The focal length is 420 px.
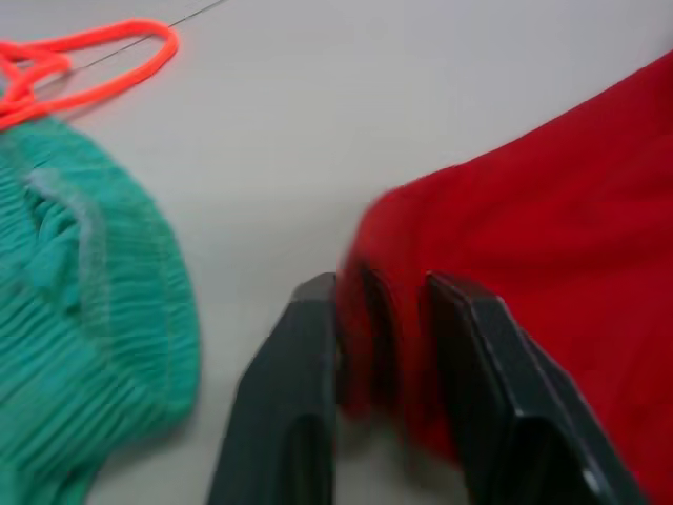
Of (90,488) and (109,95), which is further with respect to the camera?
(109,95)

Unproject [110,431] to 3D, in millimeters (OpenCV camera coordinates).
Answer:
(-43, 34, 79)

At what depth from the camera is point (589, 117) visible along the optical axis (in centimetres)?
13.6

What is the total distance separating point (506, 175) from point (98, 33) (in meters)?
0.21

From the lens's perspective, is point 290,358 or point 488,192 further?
point 488,192

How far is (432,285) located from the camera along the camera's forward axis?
0.08m

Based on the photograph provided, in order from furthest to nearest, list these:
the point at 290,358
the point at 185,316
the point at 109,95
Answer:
the point at 109,95
the point at 185,316
the point at 290,358

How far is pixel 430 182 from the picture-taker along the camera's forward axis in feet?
0.39

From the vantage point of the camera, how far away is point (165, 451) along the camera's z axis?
0.09 meters

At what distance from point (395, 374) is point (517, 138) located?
9.3cm

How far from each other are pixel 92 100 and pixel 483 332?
0.635 ft

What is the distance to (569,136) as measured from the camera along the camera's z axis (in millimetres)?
132

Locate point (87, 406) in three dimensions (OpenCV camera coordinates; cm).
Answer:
(-4.7, 2.9, 7.8)

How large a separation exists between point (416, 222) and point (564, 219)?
0.142ft

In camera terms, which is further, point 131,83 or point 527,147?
point 131,83

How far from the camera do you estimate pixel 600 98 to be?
141mm

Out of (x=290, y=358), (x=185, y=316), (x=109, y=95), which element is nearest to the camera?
(x=290, y=358)

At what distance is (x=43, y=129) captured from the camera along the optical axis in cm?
15.3

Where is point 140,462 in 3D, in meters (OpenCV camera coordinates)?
(-0.041, 0.044, 0.086)

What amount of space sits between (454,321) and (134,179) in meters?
0.12

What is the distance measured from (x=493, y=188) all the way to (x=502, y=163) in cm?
1.1

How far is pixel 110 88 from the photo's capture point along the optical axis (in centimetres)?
18.4

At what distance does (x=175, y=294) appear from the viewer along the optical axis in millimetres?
105
